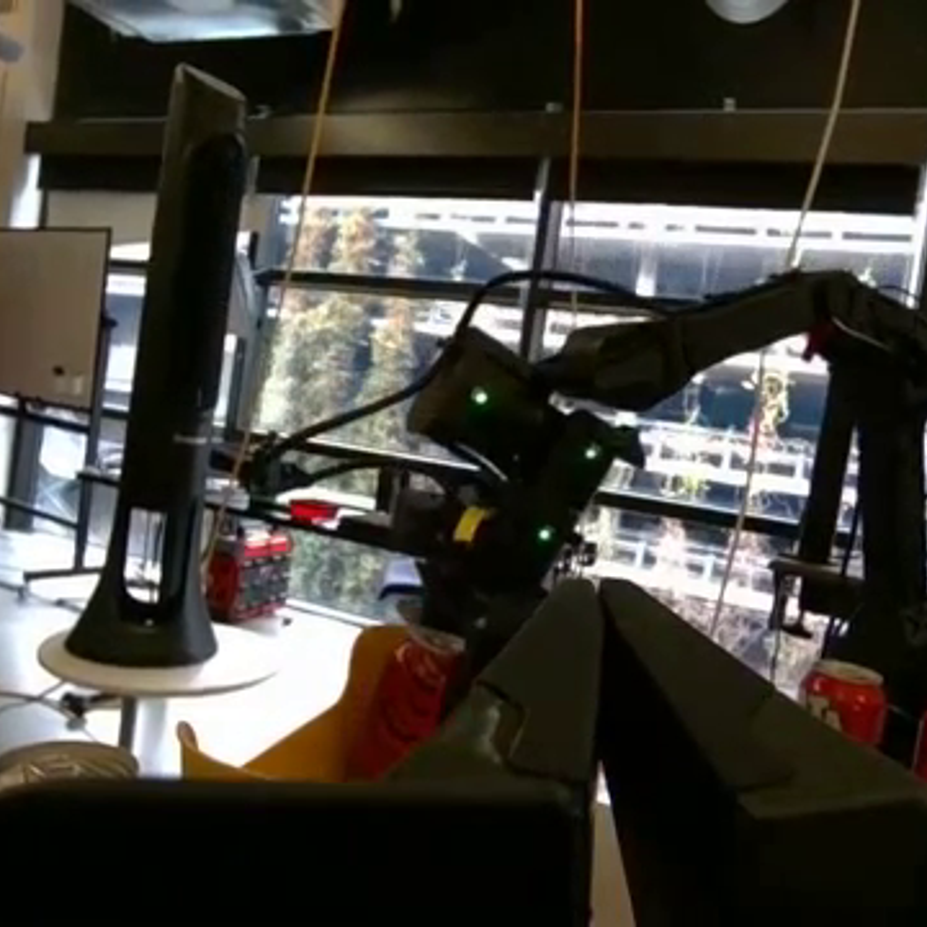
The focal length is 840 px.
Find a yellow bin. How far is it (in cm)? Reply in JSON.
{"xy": [305, 758], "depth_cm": 49.8}
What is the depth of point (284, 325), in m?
3.998
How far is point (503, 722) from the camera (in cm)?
6.7
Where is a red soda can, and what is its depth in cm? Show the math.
Pixel: (843, 696)
Endpoints: (805, 686), (883, 712)
Span in pixels = √((883 − 805)² + (712 − 686)²) = 82 px
Physical span ≈ 5.9 cm
Depth = focal length × physical span / span in pixels = 840 × 5.9 / 82 = 60.4 cm
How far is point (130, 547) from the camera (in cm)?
143.3
